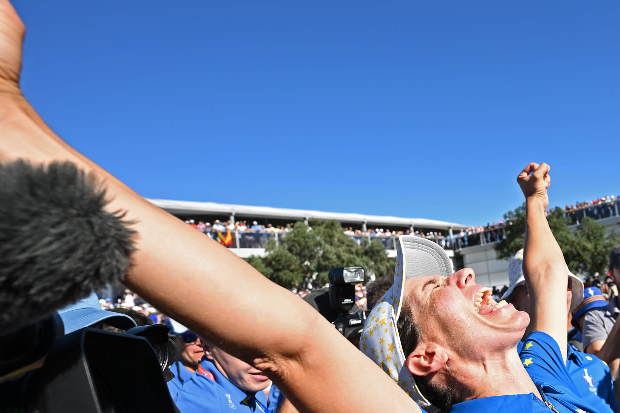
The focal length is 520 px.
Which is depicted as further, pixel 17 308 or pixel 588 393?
pixel 588 393

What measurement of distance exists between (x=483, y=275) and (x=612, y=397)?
4765 centimetres

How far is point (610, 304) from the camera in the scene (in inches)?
183

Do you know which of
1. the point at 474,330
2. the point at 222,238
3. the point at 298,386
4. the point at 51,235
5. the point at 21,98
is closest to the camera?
the point at 51,235

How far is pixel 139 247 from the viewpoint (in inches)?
30.0

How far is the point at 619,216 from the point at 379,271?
21.3m

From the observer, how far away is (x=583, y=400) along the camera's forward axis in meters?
2.16

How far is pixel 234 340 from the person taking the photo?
0.88 metres

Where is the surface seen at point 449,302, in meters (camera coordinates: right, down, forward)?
(0.55, 0.38, 2.02)

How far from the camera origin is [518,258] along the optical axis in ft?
12.8

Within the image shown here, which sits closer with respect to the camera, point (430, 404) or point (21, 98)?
point (21, 98)

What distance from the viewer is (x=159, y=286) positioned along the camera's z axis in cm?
79

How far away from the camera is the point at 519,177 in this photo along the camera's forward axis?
2903mm

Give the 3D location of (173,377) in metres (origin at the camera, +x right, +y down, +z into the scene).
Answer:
(-0.70, 0.88, 2.67)

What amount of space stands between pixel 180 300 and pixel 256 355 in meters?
0.21

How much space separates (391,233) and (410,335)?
54.1 m

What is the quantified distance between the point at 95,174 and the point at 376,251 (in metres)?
37.6

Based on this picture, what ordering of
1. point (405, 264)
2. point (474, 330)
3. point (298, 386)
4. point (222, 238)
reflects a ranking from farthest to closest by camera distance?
1. point (222, 238)
2. point (405, 264)
3. point (474, 330)
4. point (298, 386)

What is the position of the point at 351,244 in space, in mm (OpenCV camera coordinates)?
(2955, 2743, 36852)

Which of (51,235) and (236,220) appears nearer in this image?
(51,235)

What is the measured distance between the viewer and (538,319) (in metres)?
2.56

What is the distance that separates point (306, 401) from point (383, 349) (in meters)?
1.02

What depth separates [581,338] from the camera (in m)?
4.82
